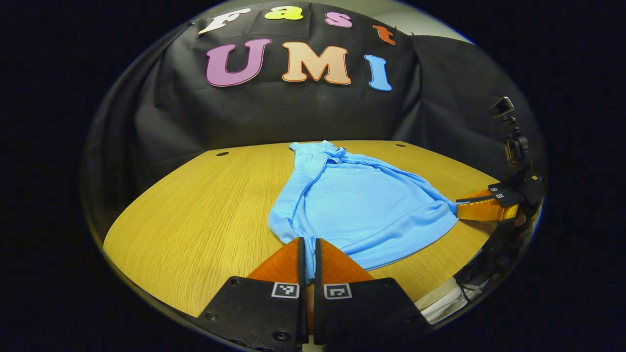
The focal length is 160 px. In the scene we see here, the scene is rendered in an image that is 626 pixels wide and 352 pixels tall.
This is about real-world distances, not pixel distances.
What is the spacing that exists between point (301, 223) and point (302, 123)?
0.619 meters

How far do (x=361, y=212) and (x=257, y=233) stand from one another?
14.2cm

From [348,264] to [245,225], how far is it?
0.142 metres

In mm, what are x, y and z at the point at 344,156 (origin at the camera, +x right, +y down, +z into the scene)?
(79, -68, 396)

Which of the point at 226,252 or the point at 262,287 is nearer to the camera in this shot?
the point at 262,287

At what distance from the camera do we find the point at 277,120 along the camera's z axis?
2.133ft

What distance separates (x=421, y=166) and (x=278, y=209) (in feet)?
1.392

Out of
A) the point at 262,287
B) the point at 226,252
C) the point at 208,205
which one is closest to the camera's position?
the point at 262,287

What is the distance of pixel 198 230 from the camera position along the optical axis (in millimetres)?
159

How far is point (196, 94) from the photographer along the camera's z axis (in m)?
0.463

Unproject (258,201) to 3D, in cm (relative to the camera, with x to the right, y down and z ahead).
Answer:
(-8.8, 4.1, 23.9)

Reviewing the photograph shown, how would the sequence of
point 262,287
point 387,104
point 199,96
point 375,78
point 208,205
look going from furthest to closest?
1. point 387,104
2. point 375,78
3. point 199,96
4. point 208,205
5. point 262,287

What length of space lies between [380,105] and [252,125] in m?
0.681

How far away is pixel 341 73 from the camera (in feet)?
1.930

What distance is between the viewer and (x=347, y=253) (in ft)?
0.445

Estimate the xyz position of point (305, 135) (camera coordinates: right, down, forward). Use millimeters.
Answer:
(-37, -239, 720)

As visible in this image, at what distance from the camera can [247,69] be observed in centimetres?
48.2

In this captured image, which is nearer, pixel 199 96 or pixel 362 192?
pixel 362 192

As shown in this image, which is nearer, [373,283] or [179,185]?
[373,283]

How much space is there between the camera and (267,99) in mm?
590

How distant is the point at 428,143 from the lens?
0.804m

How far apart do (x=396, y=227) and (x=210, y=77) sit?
2.832ft

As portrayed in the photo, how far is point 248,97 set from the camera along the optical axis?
56.1 centimetres
